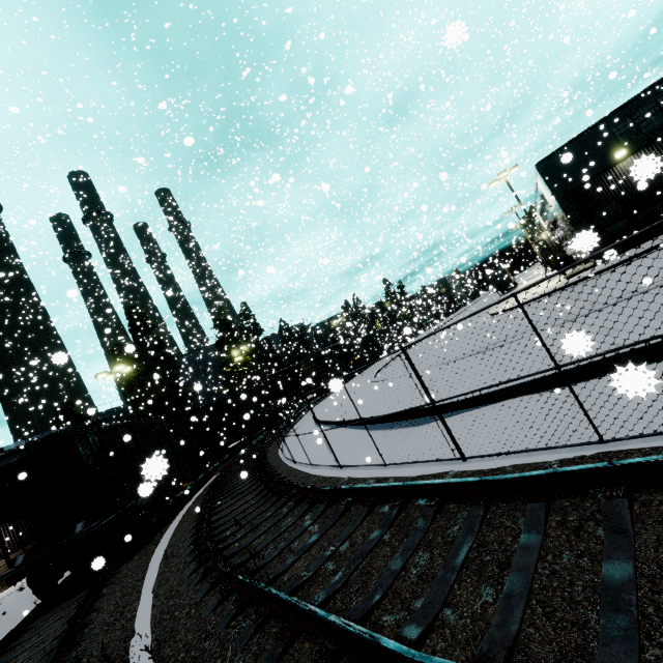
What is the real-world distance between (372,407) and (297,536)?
8.47m

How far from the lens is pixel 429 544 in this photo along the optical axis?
3711 mm

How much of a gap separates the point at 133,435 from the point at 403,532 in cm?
1385

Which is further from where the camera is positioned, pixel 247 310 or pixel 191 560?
pixel 247 310

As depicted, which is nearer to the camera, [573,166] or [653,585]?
[653,585]

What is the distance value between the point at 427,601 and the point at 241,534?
542 cm

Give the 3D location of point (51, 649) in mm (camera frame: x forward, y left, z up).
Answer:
(6320, 5343, -6054)

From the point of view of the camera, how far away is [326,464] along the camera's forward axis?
9602 mm

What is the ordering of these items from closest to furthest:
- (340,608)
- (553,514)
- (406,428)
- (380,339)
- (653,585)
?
1. (653,585)
2. (553,514)
3. (340,608)
4. (406,428)
5. (380,339)

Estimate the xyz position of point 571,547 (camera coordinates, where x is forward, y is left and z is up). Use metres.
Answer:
(2.74, -1.99, -1.79)

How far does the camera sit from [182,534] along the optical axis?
10.1 meters

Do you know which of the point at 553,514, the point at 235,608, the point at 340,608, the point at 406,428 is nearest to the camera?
the point at 553,514

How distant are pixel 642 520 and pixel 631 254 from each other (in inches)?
865

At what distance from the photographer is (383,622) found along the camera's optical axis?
300 centimetres

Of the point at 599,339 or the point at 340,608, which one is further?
the point at 599,339

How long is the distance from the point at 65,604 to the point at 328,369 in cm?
3101

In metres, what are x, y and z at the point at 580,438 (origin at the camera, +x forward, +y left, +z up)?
(4.16, -3.12, -1.34)

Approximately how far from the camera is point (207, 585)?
542 cm

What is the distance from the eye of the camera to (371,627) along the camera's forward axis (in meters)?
3.01

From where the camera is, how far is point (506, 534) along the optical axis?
10.7 feet

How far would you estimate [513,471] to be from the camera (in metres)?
4.34

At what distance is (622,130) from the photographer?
20.2m

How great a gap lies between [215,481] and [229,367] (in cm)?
2684
